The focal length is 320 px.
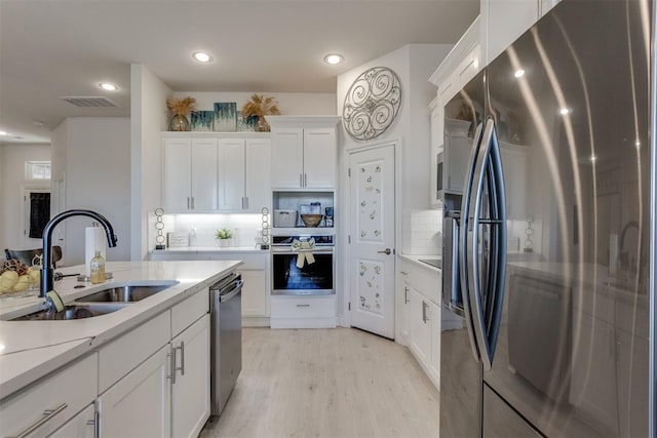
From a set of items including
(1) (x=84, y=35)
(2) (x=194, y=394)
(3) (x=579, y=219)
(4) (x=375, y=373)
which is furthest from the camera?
(1) (x=84, y=35)

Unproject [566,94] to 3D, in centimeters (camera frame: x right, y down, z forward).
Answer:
(57, -30, 77)

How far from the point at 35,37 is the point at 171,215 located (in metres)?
2.23

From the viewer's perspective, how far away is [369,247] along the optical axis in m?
3.64

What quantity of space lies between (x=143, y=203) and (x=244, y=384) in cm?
236

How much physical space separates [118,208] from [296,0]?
4.76 m

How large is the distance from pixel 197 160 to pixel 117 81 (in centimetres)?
149

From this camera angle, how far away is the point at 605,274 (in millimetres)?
667

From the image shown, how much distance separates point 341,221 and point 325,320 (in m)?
1.20

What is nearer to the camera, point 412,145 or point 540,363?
point 540,363

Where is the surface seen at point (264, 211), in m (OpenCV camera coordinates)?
(-0.83, -0.09, 4.19)

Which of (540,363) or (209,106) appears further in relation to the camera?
(209,106)

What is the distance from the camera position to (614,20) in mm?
656

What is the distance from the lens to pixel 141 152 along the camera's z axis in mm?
3627

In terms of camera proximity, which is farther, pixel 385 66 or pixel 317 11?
pixel 385 66

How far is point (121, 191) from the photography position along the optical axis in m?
5.61

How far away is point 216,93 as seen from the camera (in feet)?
14.6

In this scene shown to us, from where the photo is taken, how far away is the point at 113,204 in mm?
5609

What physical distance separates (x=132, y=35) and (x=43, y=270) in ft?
9.15

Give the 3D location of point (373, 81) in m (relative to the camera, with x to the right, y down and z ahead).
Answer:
(0.50, -1.55, 3.65)

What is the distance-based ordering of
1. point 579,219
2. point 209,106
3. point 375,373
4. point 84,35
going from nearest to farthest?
point 579,219
point 375,373
point 84,35
point 209,106

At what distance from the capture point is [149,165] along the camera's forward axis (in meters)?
3.80

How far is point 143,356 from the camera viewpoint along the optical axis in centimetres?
121
